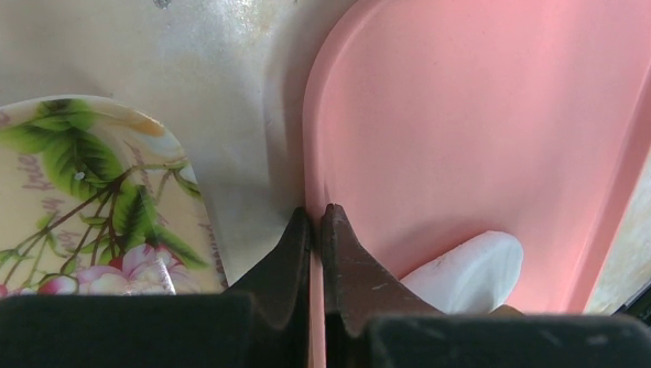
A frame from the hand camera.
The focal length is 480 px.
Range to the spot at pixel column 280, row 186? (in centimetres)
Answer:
about 14.3 centimetres
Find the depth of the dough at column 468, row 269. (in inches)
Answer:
about 8.2 inches
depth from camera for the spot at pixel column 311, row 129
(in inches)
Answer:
about 5.2 inches
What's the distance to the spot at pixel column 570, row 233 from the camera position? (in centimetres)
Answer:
about 29.1 centimetres
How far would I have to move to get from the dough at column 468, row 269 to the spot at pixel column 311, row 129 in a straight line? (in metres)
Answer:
about 0.112 metres
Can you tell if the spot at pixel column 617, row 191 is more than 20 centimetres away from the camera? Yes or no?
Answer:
yes
